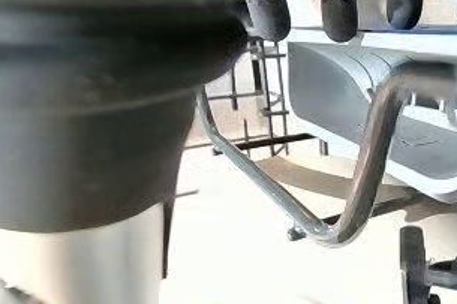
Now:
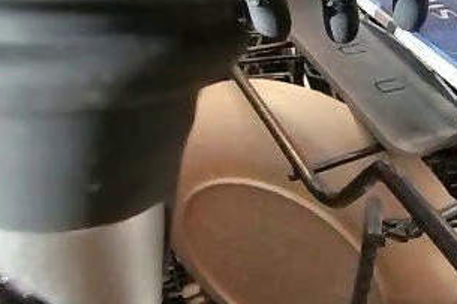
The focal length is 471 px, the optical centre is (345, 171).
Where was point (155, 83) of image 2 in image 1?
on the gripper
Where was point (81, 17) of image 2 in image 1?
on the gripper
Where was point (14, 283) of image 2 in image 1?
on the gripper
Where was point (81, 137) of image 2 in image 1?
on the gripper
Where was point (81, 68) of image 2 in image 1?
on the gripper
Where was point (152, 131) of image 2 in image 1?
on the gripper
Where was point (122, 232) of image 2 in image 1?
on the gripper
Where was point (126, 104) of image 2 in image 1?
on the gripper
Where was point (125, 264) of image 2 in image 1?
on the gripper
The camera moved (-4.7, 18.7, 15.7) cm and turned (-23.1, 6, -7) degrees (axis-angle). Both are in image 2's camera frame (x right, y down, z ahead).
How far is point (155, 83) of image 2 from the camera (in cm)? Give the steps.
Match in image 1: it moves with the camera, so can't triangulate
Depth by eye ≈ 6.1 cm
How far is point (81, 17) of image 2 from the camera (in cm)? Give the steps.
Match in image 1: it moves with the camera, so can't triangulate
Depth by eye ≈ 5.3 cm
